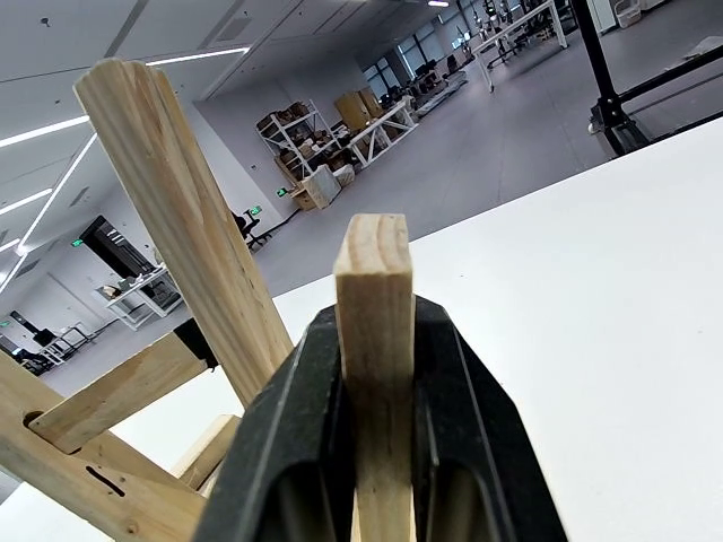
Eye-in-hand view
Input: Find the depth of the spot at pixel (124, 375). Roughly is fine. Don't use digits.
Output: Seventeen centimetres
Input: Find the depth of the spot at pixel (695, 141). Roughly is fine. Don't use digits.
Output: Twenty-nine centimetres
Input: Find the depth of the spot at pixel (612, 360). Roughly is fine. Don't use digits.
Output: Nineteen centimetres
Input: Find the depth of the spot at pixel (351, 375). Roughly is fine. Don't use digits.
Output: Six centimetres
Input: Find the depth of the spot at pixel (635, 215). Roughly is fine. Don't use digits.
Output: Twenty-six centimetres
